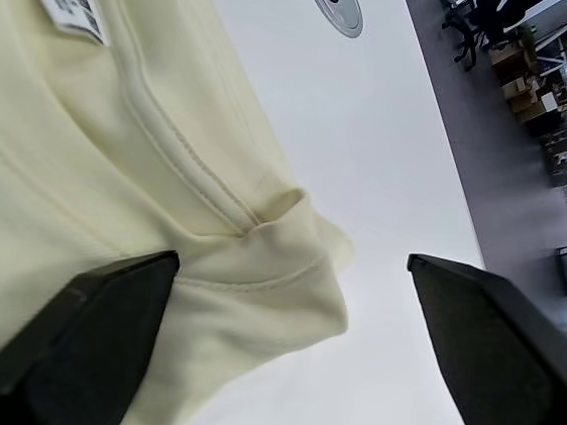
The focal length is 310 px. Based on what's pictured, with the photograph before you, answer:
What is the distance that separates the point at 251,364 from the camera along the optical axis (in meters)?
0.100

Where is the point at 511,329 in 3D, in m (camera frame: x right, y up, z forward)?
(0.042, -0.022, 0.053)

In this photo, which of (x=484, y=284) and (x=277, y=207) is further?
(x=277, y=207)

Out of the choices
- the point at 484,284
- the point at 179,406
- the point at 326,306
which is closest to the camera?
the point at 484,284

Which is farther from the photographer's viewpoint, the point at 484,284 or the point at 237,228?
the point at 237,228

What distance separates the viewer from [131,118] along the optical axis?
0.100 meters

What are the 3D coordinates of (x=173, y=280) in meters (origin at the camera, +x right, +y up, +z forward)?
(-0.034, -0.021, 0.094)

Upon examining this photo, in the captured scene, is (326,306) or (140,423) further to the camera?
(326,306)

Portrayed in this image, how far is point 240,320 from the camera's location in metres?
0.100

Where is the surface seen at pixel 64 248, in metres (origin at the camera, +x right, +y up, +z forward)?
(-0.057, -0.010, 0.082)

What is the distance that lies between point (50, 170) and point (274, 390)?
4.05 inches

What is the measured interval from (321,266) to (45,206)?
0.274 ft

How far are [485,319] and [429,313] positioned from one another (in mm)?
27

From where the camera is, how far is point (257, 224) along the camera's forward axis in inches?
4.59

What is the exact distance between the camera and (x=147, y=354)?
3.17 inches

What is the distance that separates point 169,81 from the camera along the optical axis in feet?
0.364

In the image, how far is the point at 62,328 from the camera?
54 mm

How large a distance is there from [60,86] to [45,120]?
0.48 inches

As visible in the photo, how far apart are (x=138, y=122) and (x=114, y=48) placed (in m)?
0.025

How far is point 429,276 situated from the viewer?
87 mm

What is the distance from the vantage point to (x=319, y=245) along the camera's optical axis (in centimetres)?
11.5

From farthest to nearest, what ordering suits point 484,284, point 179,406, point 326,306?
point 326,306 > point 179,406 > point 484,284

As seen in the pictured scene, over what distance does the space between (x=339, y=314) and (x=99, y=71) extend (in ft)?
0.373
